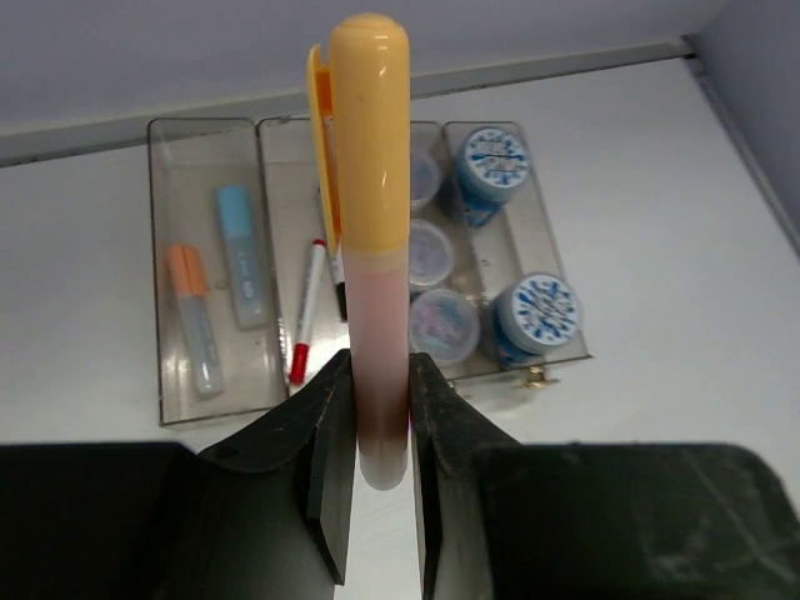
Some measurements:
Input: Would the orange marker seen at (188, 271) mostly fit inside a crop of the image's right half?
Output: no
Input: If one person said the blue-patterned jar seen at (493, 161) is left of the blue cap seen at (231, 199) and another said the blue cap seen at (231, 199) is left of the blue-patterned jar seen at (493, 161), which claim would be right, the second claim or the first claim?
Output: the second claim
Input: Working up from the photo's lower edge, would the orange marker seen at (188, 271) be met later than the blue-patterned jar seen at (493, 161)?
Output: no
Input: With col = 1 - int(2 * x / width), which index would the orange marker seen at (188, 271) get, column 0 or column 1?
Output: column 1
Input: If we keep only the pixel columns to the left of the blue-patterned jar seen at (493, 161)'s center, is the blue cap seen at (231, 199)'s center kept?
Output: yes
